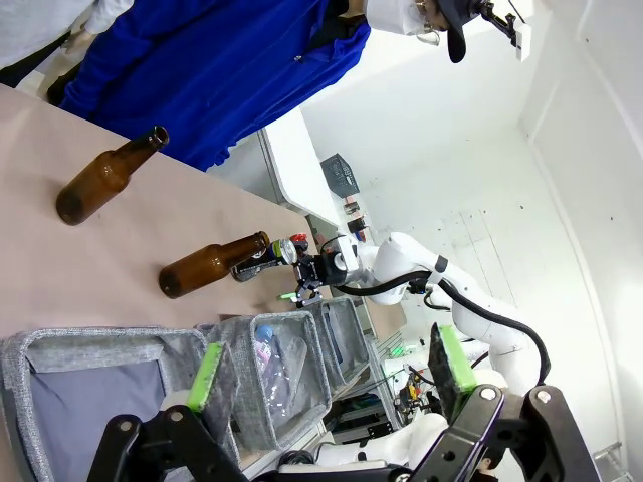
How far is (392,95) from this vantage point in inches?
95.40

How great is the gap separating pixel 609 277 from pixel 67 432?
3.71m

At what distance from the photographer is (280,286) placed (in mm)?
929

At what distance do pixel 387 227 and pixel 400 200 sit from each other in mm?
309

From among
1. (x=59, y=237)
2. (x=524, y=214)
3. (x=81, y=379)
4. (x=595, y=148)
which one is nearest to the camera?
(x=81, y=379)

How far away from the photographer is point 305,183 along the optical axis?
1.54 meters

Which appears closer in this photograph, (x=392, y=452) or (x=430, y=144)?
(x=392, y=452)

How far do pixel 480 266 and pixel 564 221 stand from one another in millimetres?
983

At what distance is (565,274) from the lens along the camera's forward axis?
117.72 inches

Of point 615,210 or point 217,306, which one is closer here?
point 217,306

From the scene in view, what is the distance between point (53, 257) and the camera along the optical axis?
36.5cm

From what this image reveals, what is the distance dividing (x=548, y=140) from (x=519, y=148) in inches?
16.28

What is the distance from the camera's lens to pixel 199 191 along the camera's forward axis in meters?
0.74

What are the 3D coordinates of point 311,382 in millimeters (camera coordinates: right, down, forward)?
(-23, 301, 773)

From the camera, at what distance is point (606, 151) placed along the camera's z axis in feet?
6.75

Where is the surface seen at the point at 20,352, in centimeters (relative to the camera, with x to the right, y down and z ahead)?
(-24.9, 8.8, 21.7)

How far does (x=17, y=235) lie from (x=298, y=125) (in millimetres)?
1626

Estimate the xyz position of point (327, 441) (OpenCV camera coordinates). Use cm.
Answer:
(1.6, 63.3, 107.0)

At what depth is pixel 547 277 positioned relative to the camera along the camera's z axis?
3059mm

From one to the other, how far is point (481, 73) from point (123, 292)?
2.75m

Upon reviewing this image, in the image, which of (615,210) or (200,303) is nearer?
(200,303)

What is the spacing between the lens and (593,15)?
145.8 centimetres

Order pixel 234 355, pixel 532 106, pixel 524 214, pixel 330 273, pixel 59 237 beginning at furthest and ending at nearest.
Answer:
pixel 524 214, pixel 532 106, pixel 330 273, pixel 234 355, pixel 59 237
